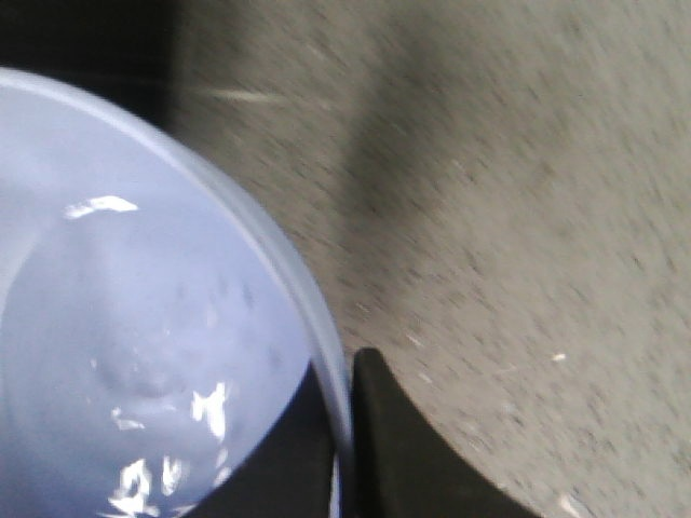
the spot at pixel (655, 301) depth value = 22.4 centimetres
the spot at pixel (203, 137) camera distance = 27.0 centimetres
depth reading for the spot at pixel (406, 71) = 24.9 centimetres
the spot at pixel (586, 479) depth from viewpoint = 22.6 centimetres
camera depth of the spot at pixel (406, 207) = 24.5 centimetres
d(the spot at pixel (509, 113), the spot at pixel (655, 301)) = 10.2 centimetres
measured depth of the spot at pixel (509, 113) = 23.9 centimetres
